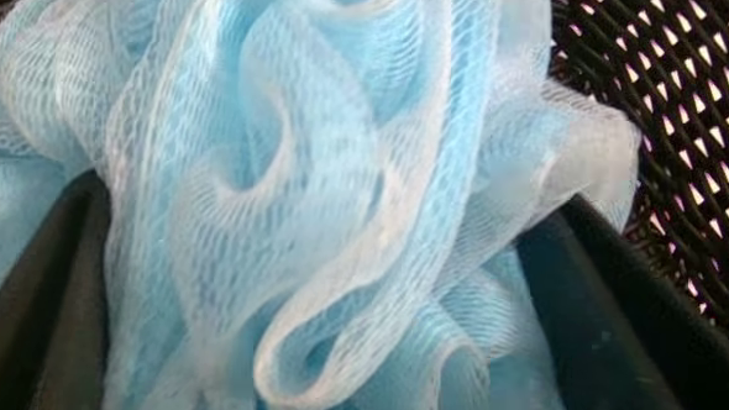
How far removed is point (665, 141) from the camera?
250 mm

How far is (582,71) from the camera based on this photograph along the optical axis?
0.878 feet

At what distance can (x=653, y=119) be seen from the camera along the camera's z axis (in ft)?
0.827

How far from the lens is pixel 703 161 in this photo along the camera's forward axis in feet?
0.796

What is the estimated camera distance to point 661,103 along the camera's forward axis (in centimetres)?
24.9

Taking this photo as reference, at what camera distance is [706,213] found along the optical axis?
24.6 centimetres

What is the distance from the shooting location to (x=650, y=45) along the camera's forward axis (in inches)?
9.79

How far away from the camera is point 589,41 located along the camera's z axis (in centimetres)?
26.4
